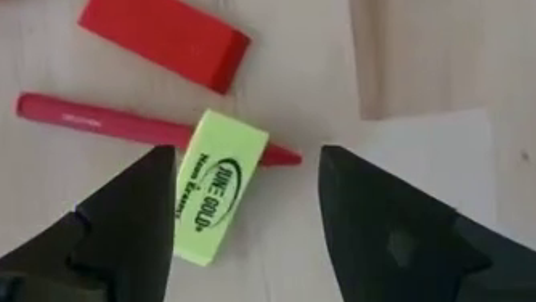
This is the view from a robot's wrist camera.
> Which side of the image would the yellow-green eraser at 217,209 move toward on its way to the red crayon, the left or the right?
left
> Gripper fixed: must the red eraser at 162,29 move left to align with it? True or false?
false
> Tell me whether the yellow-green eraser at 217,209 needs to go down or up in the image to reach the red eraser at 162,29.
up
> The red eraser at 162,29 remains still. In the picture, must the red crayon travel down or up to get to it?
up
